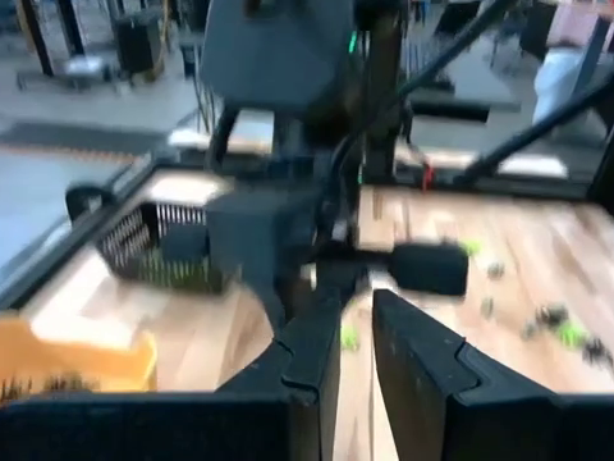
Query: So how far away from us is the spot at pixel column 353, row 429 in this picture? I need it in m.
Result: Approx. 0.327 metres
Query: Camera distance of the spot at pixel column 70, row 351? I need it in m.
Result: Approx. 0.351 metres
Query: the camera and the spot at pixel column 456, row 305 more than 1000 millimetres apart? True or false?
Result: False
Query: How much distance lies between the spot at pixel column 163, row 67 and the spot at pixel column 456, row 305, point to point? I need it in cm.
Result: Approx. 469.4 centimetres
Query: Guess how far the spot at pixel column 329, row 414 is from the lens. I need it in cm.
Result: Approx. 6.8 centimetres
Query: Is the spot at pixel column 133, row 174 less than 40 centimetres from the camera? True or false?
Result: False
